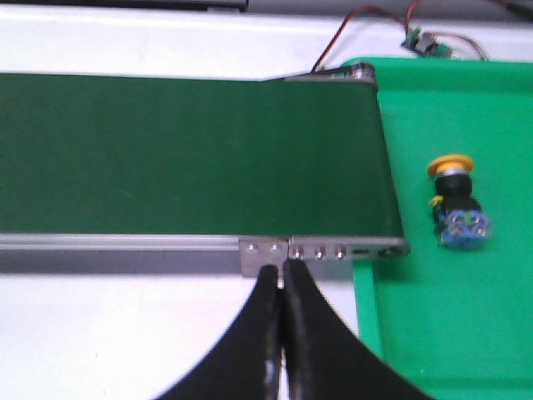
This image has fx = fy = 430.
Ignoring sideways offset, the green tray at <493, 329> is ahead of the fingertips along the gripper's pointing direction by 0.164 metres.
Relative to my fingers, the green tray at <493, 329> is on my right.
